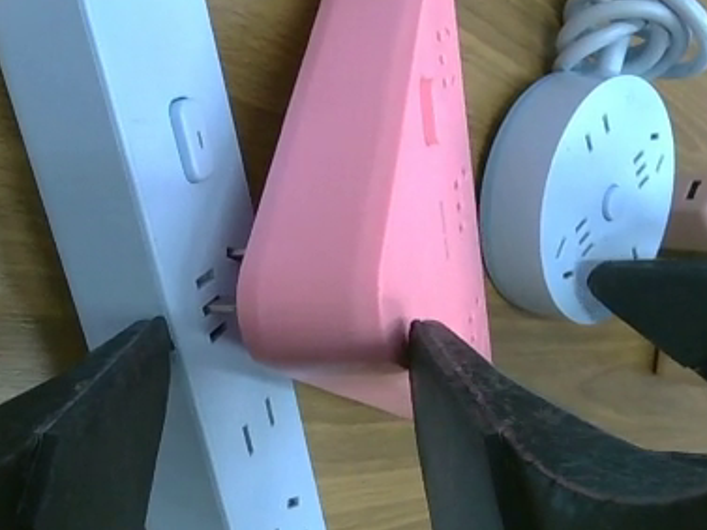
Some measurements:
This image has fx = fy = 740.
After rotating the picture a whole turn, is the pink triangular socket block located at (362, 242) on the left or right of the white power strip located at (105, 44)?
right

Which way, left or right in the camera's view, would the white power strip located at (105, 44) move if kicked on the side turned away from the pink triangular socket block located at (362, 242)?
right

